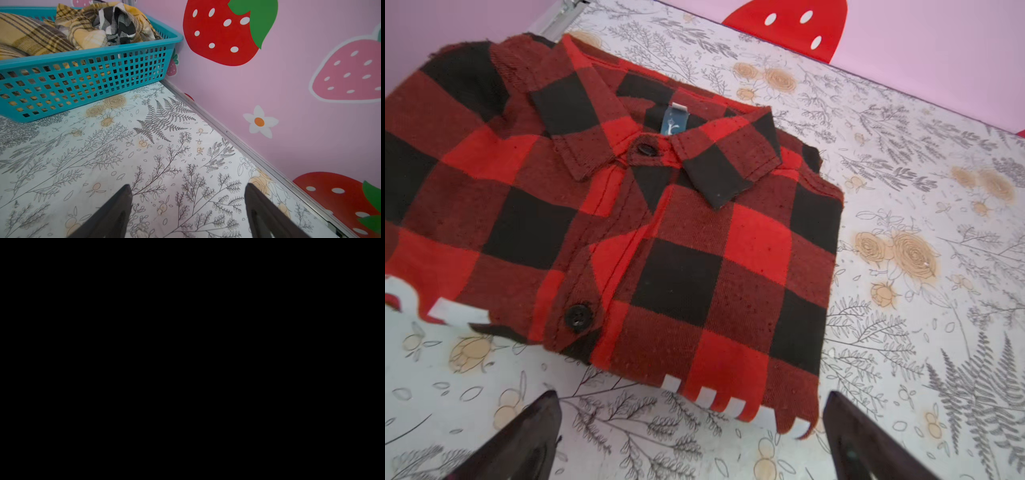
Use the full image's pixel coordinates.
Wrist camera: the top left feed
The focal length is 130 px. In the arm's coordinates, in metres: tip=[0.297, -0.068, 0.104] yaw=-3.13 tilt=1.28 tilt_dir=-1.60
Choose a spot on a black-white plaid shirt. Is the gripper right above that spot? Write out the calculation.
Black-white plaid shirt: at (117, 22)
Where the gripper would land: (177, 223)
Offset right in the image ≈ -0.125 m
Offset up in the image ≈ 0.244 m
Image right, in the arm's axes = (cos(yaw), sin(yaw)) = (cos(-3.13), sin(-3.13)) = (-1.000, -0.012)
Image up, in the arm's axes = (-sin(yaw), cos(yaw)) = (0.012, -1.000)
Move = offset right * image right + offset up * image up = -0.125 * (-1.000, -0.012) + 0.244 * (0.012, -1.000) = (0.128, -0.242) m
Target = tip + move = (0.297, -0.068) + (0.128, -0.242) = (0.425, -0.310) m
Distance to move = sqrt(0.128^2 + (-0.242)^2) = 0.274 m
Lined up (within 0.02 m)? 0.274 >= 0.02, so no
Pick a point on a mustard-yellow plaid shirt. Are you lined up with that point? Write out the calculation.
Mustard-yellow plaid shirt: at (30, 34)
Where the gripper would land: (177, 223)
Offset right in the image ≈ -0.239 m
Offset up in the image ≈ 0.195 m
Image right, in the arm's axes = (cos(yaw), sin(yaw)) = (cos(-3.13), sin(-3.13)) = (-1.000, -0.012)
Image up, in the arm's axes = (-sin(yaw), cos(yaw)) = (0.012, -1.000)
Move = offset right * image right + offset up * image up = -0.239 * (-1.000, -0.012) + 0.195 * (0.012, -1.000) = (0.241, -0.192) m
Target = tip + move = (0.297, -0.068) + (0.241, -0.192) = (0.538, -0.260) m
Distance to move = sqrt(0.241^2 + (-0.192)^2) = 0.308 m
Lined up (within 0.02 m)? 0.308 >= 0.02, so no
